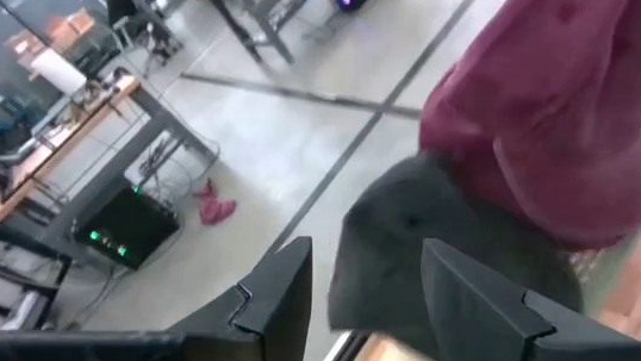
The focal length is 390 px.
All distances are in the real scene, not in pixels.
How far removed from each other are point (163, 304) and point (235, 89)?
7.256 feet

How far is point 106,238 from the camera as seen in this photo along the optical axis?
103.78 inches

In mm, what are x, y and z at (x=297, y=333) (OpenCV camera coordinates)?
(-5, 33, 81)

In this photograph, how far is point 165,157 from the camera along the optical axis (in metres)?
3.187

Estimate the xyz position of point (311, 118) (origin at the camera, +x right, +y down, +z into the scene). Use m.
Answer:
(-0.062, -0.441, 2.789)

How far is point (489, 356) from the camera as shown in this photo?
67 mm

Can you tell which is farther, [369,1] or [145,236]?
[369,1]

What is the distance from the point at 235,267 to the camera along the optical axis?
222.8 cm

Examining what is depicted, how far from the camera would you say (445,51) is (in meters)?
2.403

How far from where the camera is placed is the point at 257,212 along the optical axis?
2435 mm

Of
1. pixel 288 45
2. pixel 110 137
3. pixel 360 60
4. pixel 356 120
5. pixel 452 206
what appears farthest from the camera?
pixel 288 45

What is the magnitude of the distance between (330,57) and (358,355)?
9.495ft

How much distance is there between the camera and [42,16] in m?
3.390

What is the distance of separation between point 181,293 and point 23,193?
1.219 metres

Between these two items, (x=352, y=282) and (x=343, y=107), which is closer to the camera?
(x=352, y=282)

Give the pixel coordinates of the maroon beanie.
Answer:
(557, 110)

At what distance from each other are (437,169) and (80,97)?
3114 mm

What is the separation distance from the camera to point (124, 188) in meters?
2.573

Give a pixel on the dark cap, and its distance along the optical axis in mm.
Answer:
(394, 242), 336 mm
